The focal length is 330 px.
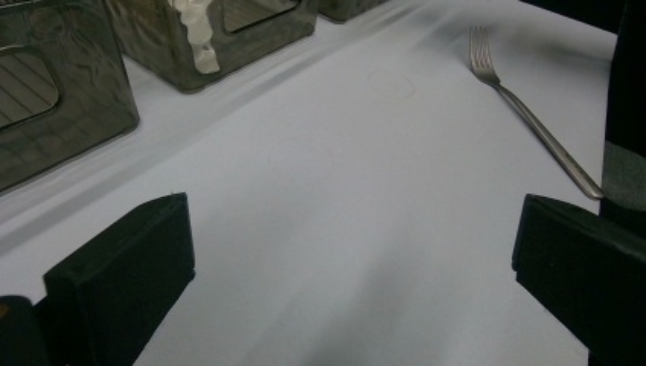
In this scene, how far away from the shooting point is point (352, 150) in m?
0.22

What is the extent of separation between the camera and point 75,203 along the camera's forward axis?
16.2 cm

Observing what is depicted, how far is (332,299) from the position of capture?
153 mm

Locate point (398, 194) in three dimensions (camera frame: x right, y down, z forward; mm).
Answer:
(46, 7, 201)

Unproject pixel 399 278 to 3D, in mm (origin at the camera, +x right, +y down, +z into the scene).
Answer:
(39, 48, 166)

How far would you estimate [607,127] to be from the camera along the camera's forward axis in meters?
0.31

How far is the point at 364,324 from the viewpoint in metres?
0.15

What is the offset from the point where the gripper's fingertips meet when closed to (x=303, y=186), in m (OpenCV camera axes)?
(-0.021, -0.005, 0.079)

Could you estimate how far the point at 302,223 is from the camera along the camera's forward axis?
17.7 centimetres

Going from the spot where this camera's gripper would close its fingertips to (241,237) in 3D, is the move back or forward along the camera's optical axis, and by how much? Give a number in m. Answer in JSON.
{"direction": "forward", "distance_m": 0.052}

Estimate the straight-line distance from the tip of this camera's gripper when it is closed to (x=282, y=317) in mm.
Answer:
66

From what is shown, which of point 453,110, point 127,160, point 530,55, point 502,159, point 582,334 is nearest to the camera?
point 582,334

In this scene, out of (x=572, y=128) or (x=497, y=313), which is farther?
(x=572, y=128)

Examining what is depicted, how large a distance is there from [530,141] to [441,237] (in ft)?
0.45

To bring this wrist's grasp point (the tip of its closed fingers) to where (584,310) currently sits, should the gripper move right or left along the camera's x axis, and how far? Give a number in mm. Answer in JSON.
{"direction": "right", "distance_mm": 43}

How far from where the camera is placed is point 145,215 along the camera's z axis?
0.233ft

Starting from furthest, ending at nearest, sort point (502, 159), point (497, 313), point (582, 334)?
point (502, 159), point (497, 313), point (582, 334)

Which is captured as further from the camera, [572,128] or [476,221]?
[572,128]

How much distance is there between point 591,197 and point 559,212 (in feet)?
0.68

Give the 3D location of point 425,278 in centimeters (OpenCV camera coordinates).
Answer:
(5.2, 4.8, 16.8)

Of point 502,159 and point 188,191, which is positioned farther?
point 502,159

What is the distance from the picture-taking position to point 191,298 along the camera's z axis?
0.469 feet

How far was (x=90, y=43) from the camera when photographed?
5.95 inches

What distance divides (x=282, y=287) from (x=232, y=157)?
8.5 cm

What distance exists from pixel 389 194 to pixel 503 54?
26.1 cm

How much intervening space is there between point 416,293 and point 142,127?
0.603ft

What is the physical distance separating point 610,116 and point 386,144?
0.26m
